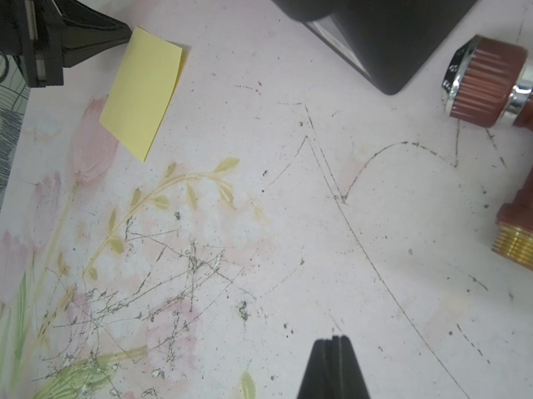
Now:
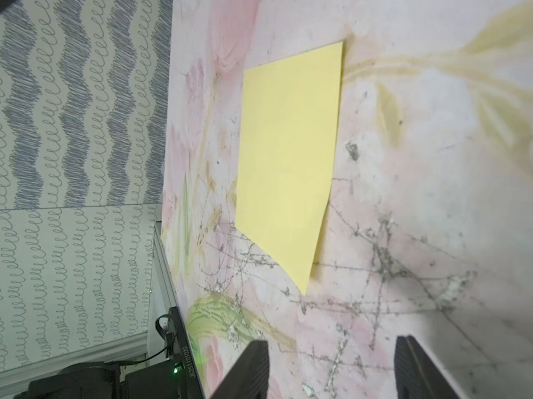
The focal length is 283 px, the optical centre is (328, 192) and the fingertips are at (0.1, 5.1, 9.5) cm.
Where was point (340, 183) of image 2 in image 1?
[172, 233]
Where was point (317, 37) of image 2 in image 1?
[157, 164]
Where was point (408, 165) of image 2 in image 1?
[200, 215]
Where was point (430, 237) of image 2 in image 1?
[209, 243]
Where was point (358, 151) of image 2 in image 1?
[180, 215]
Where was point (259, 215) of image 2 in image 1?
[118, 273]
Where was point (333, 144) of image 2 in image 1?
[168, 214]
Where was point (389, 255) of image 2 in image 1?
[195, 258]
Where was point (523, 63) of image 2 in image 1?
[229, 176]
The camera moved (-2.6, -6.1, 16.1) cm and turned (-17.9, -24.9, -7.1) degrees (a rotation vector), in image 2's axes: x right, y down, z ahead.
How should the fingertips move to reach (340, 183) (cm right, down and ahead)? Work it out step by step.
Same point in image 1: (172, 233)
Lens distortion: small, but non-square pixels can throw off triangulation
Estimated depth ≈ 13.8 cm
Right of the camera = (x − centre x) × depth / focal length = (340 − 328) × 13.8 / 283 = 0.6 cm
Down from the camera = (y − centre y) × depth / focal length = (183 − 192) × 13.8 / 283 = -0.4 cm
From the fingertips = (right, down, depth) − fingertips = (0.6, -0.4, 13.8) − (0.1, 5.1, 9.5) = (0.5, -5.5, 4.3) cm
Between the fingers? no
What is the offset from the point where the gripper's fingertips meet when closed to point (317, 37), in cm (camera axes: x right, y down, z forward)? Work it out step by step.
Same point in image 1: (157, 164)
Lens distortion: small, but non-square pixels can throw off triangulation
Estimated depth ≈ 14.9 cm
Right of the camera ≈ -0.6 cm
Down from the camera ≈ -7.6 cm
From the fingertips = (right, down, depth) − fingertips = (-0.6, -7.6, 14.9) − (0.1, 5.1, 9.5) = (-0.7, -12.7, 5.4) cm
Between the fingers? no
